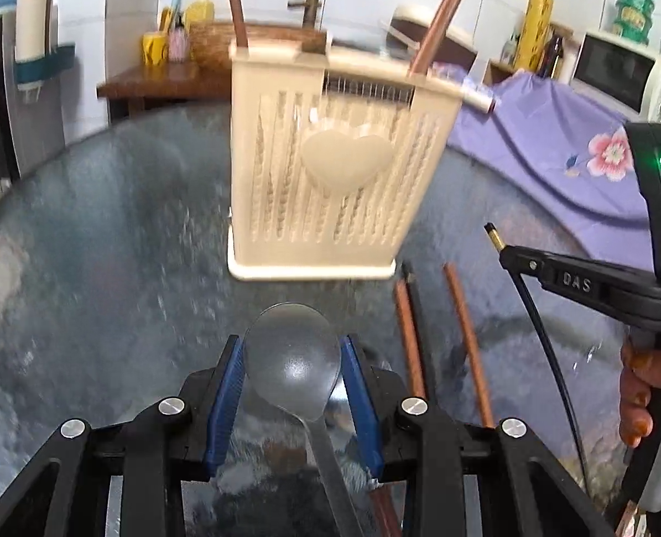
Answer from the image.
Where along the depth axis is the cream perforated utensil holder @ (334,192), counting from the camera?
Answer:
0.206 m.
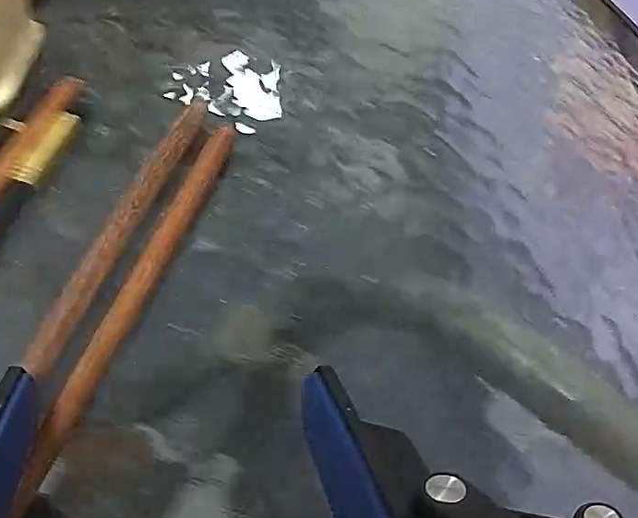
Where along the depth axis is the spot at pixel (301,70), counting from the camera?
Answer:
0.220 m.
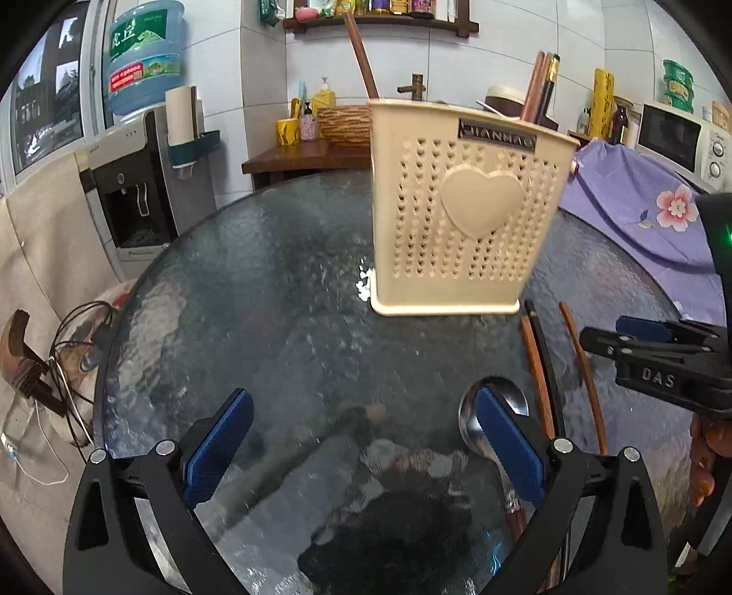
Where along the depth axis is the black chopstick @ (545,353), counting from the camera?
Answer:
0.184 m.
